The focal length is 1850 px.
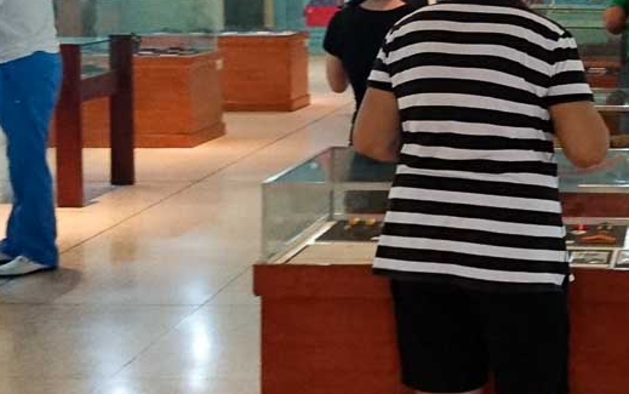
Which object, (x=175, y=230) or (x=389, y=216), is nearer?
(x=389, y=216)

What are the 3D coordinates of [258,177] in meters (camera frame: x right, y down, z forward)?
(-0.35, -0.12, 11.67)

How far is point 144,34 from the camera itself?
13781mm

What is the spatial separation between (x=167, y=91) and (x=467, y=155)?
9.78 m

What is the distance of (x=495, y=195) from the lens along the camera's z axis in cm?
375

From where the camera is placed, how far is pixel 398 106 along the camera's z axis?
3930 mm

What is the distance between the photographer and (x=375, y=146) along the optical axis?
4041mm

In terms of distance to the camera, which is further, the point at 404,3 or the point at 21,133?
the point at 21,133

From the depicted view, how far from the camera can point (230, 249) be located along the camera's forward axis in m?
8.94

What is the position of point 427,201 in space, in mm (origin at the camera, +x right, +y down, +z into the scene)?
(231, 10, 3799)

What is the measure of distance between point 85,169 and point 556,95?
8.73 meters

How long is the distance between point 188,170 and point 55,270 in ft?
12.5

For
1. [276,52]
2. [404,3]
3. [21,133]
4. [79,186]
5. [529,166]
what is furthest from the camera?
[276,52]

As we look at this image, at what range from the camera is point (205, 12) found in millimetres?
14753

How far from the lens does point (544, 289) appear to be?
377 centimetres

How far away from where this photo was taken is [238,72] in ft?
53.5

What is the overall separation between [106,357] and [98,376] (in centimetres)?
31

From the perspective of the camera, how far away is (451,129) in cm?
378

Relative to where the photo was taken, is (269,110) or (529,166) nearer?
(529,166)

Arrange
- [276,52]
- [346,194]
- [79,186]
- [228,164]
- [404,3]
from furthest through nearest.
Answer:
[276,52], [228,164], [79,186], [404,3], [346,194]

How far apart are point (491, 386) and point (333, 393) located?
0.37 meters

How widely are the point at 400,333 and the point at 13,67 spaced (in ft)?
15.1

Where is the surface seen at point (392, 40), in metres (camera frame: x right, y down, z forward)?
(0.16, -0.33, 3.92)
